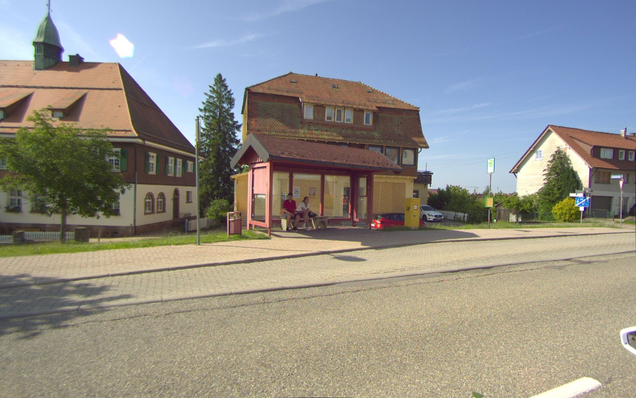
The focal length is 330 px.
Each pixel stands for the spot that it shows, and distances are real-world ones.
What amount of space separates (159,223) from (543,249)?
32020 mm

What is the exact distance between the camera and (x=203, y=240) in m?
8.96

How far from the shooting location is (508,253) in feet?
30.7

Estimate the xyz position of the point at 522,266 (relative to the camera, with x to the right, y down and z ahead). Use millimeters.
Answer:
(4877, 1498, 7867)

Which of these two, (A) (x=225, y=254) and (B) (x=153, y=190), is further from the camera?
(B) (x=153, y=190)

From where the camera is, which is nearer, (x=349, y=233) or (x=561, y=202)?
(x=349, y=233)

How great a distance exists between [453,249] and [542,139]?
138ft

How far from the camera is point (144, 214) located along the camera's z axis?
29765 millimetres

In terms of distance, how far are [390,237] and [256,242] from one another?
459cm

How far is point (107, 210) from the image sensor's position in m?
24.0

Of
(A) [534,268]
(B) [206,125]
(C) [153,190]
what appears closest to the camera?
(A) [534,268]

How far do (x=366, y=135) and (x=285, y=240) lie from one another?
19.9m

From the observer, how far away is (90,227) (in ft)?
91.2

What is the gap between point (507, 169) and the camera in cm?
4682

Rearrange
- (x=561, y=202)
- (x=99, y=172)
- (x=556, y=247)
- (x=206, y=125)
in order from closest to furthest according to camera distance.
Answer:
(x=556, y=247) → (x=99, y=172) → (x=561, y=202) → (x=206, y=125)

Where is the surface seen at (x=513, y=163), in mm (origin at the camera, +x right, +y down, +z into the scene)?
(27102, -5080, 45796)

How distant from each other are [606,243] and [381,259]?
10297 mm

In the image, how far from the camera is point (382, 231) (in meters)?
12.3

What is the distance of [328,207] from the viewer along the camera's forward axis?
27.6 meters

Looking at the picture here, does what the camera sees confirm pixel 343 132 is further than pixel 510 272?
Yes

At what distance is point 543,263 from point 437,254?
2532mm

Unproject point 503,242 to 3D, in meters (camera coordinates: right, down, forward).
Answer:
(6.36, 1.39, 11.34)

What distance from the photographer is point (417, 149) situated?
1132 inches
